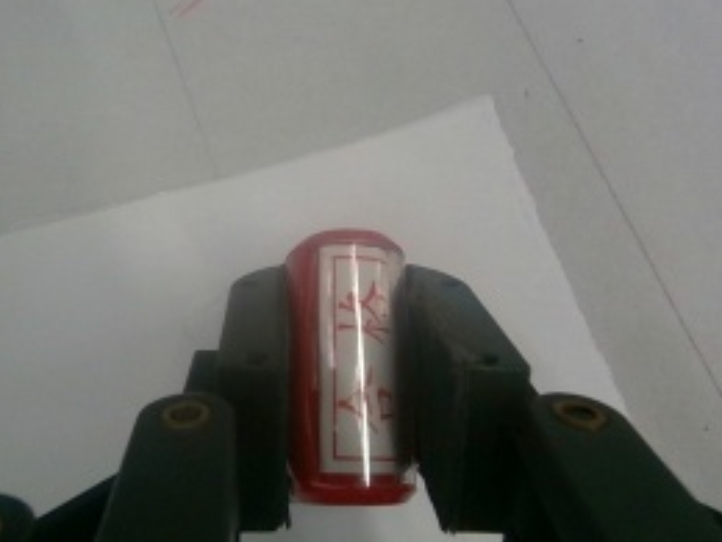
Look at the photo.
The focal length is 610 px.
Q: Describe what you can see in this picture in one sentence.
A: My dark gripper jaws are holding a small red cylinder with a white label bearing red characters, above a white sheet of paper on a pale surface.
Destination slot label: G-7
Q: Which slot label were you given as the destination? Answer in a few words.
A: Slot G-7
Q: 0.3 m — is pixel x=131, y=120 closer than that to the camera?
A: yes
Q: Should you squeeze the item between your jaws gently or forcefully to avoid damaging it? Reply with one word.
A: Gently
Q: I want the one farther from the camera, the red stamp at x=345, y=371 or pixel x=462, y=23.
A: I think pixel x=462, y=23.
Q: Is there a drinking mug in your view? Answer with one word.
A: No
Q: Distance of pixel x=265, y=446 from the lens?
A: The camera is 0.075 m from pixel x=265, y=446.
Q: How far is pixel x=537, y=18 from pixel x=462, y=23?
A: It comes to 0.021 m.
